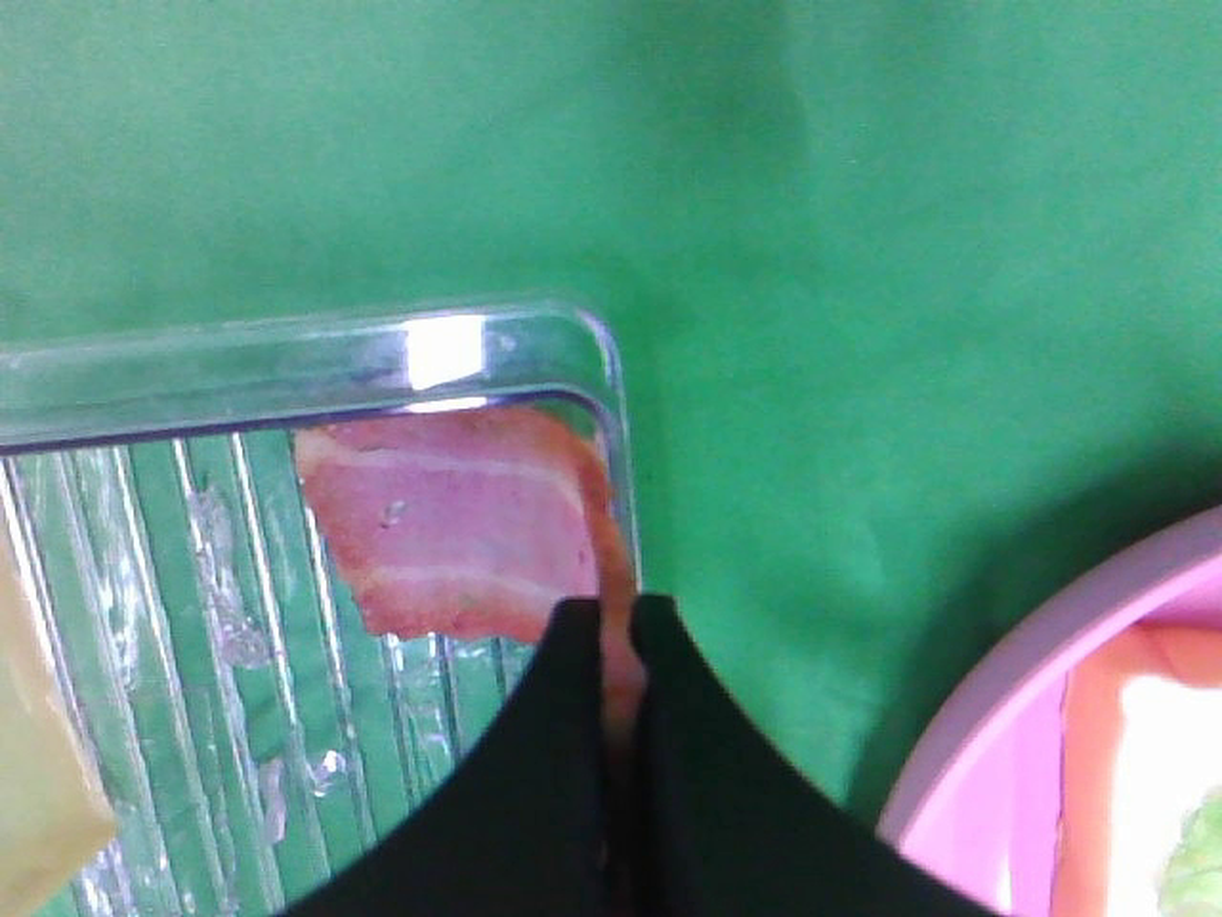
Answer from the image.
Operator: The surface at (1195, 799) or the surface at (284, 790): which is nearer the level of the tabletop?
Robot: surface at (284, 790)
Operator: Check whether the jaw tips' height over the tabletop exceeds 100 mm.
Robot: No.
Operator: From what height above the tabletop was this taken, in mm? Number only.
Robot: 176
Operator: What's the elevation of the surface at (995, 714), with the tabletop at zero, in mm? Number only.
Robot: 31
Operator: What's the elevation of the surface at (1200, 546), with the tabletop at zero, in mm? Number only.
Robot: 28
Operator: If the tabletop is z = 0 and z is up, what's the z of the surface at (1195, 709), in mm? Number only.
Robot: 26
